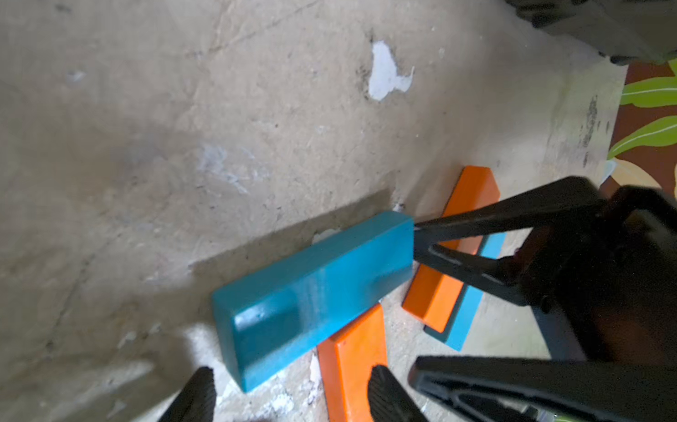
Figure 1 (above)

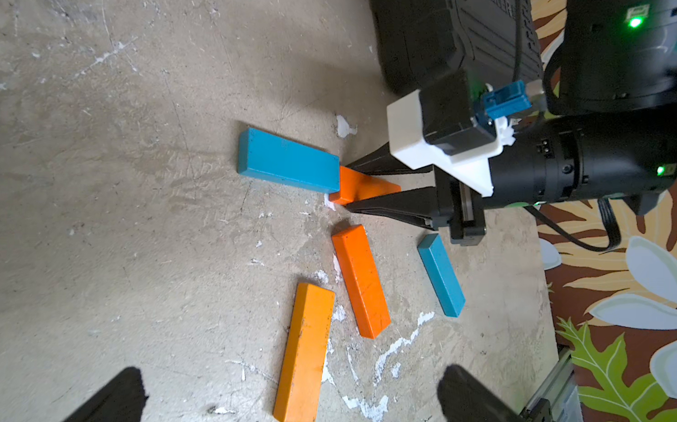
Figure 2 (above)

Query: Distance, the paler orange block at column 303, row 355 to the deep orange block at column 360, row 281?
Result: 78 millimetres
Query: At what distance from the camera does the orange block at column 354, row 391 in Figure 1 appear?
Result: 136 millimetres
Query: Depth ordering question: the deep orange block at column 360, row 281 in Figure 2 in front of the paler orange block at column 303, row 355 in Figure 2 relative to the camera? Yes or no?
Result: no
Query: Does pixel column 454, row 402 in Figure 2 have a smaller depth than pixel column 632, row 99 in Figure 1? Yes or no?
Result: yes
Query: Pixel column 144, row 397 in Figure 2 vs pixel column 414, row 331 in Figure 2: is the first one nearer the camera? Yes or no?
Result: yes
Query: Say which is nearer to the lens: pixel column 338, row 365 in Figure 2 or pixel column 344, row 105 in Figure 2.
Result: pixel column 338, row 365 in Figure 2
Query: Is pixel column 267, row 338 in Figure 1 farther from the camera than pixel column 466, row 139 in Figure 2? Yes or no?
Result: no
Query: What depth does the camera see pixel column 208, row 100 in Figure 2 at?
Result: 203 millimetres
